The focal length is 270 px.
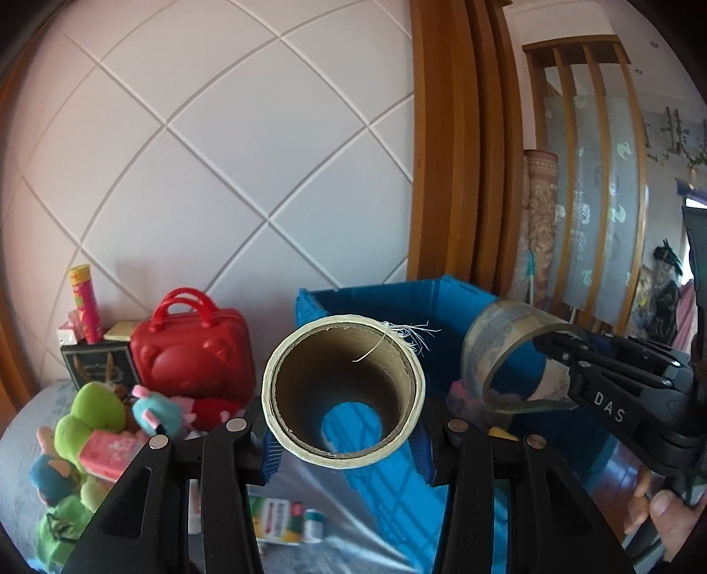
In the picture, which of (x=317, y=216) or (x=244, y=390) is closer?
(x=244, y=390)

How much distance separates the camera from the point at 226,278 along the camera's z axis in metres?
0.714

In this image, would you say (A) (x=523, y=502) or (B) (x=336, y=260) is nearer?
(A) (x=523, y=502)

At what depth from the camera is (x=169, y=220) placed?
0.593m

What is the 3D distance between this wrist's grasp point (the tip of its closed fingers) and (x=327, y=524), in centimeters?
40.6

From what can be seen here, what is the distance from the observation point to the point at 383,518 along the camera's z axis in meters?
0.267

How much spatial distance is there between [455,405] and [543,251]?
0.891 m

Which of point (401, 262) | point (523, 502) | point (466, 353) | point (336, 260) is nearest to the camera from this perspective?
point (523, 502)

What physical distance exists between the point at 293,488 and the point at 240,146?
80.9cm

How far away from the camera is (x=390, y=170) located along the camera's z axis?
793 millimetres

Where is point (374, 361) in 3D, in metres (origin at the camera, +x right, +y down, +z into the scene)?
(0.010, 0.024, 0.105)

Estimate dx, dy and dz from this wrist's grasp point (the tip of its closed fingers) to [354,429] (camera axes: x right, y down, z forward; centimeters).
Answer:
(0.8, 12.5, 18.3)

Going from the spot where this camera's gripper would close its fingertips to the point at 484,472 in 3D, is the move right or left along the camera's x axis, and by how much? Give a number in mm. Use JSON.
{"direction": "right", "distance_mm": 36}

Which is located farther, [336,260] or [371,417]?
[336,260]

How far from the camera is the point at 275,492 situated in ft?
1.311

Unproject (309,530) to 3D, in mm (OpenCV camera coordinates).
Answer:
(-61, 362, 314)

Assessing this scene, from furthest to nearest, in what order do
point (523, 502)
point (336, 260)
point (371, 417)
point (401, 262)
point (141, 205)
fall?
point (401, 262) > point (336, 260) > point (141, 205) > point (371, 417) > point (523, 502)

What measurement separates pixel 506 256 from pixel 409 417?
1.051 m

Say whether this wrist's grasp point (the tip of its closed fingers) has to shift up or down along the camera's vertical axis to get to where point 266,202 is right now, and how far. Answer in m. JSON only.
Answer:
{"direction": "up", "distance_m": 0.306}

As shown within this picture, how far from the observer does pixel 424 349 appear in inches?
29.74

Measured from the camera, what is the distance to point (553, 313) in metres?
1.153

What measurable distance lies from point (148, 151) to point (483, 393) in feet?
2.755

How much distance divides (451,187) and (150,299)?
970 mm

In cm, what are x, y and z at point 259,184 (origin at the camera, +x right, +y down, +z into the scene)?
(-24.0, -31.7, 66.3)

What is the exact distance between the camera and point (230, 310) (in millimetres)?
617

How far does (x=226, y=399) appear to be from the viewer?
1.853 ft

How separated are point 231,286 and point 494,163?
0.940m
